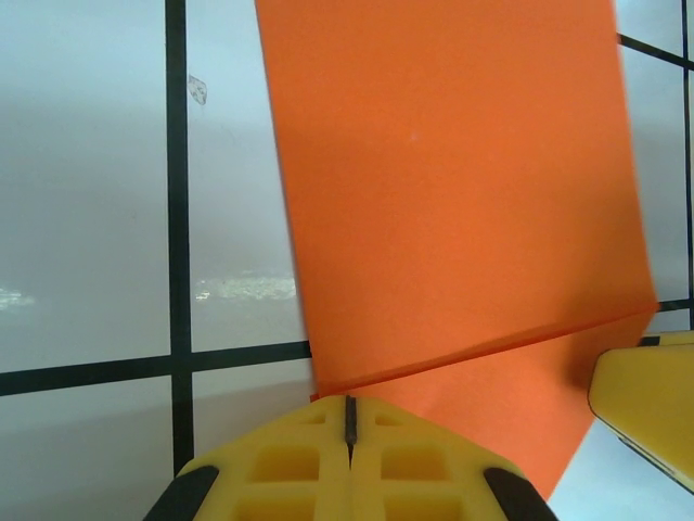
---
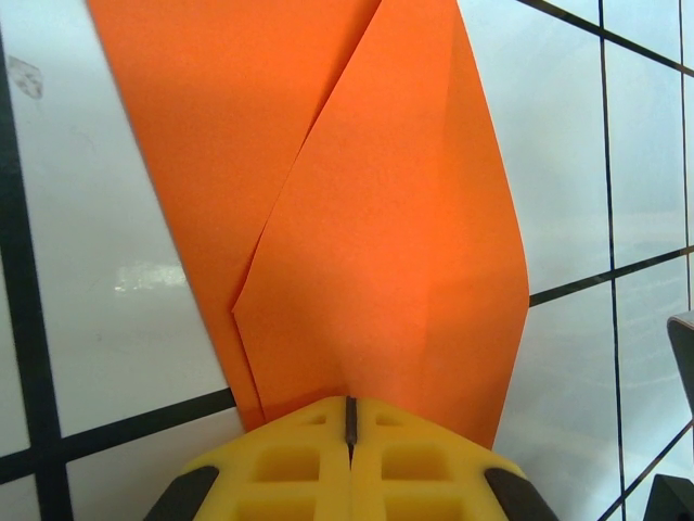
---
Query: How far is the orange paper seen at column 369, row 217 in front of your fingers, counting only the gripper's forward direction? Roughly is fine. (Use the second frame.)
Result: ~1 in
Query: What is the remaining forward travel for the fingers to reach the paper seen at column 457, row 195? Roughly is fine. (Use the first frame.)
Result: ~2 in
